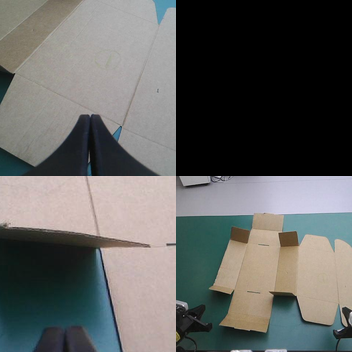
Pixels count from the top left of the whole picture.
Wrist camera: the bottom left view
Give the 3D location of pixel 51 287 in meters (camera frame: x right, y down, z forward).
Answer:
(-0.028, 0.018, 0.266)

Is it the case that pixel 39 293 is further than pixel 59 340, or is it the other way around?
pixel 39 293

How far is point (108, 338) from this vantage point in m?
0.25

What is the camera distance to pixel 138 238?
0.997ft

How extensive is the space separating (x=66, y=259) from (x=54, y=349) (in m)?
0.18

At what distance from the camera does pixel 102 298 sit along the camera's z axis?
268mm

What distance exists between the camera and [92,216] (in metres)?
0.31

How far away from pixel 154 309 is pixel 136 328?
23 mm

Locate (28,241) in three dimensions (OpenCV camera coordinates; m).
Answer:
(-0.048, -0.018, 0.285)

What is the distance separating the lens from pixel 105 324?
0.844 feet

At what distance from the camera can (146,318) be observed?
26.4 centimetres

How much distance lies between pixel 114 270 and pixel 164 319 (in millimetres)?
52

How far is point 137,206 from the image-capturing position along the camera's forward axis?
0.32 meters

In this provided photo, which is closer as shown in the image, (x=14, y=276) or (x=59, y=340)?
(x=59, y=340)

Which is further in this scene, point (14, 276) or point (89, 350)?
point (14, 276)

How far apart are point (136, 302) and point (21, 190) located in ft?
0.46

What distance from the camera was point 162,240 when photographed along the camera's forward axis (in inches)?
12.07

